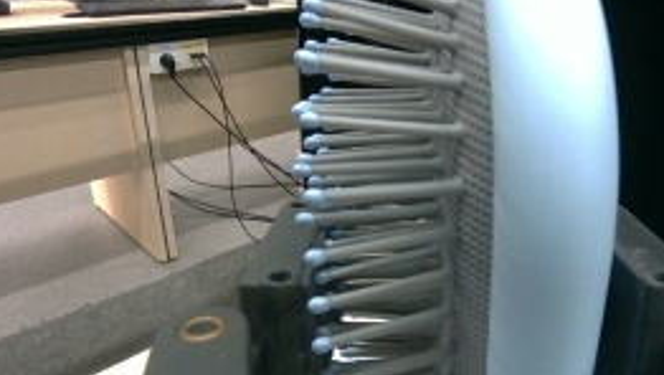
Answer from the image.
The point at (629,69) has a depth from the camera of 103.5 cm.
The point at (528,46) has a depth from the camera of 6.4 cm.
The wooden desk @ (19,145) has a depth from the camera of 147.9 cm.
The point at (269,36) has a depth from the camera of 181.0 cm.
The point at (660,216) has a depth from the camera of 106.5 cm.
The point at (551,84) has a depth from the camera of 6.2 cm.
Going straight from the wooden desk @ (19,145) to the point at (269,36) covers 76.9 cm.
The distance from the camera to the point at (427,325) is 8.1 cm.
